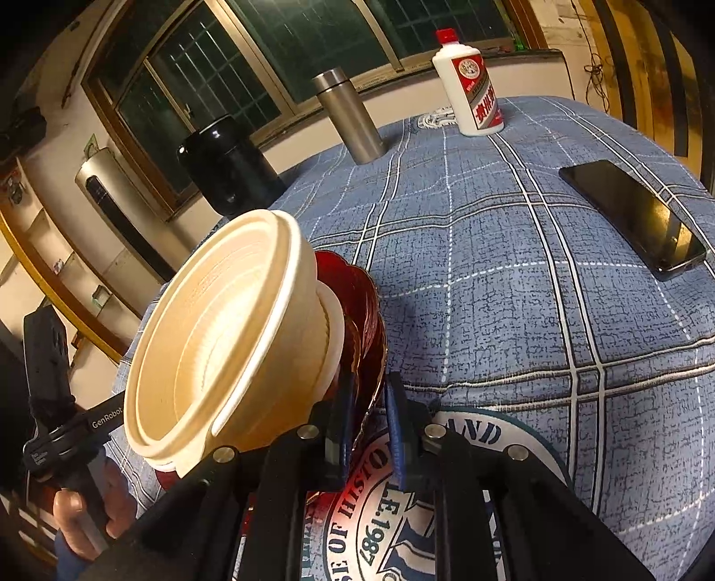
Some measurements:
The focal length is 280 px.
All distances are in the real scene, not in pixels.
Between pixel 322,195 and pixel 457,313, the distance is 0.34 metres.
Relative to the camera, pixel 138,274 sits at a depth of 1.67 metres.
The straight-line distance between pixel 253,346 and pixel 138,274 is 2.42 metres.
Comparing pixel 322,195 and pixel 552,370, the more distant object is pixel 322,195.
Between pixel 552,370 and pixel 418,511, the distance is 0.09 metres.
Comparing pixel 337,234 and pixel 418,511, the smaller distance from the camera belongs to pixel 418,511.
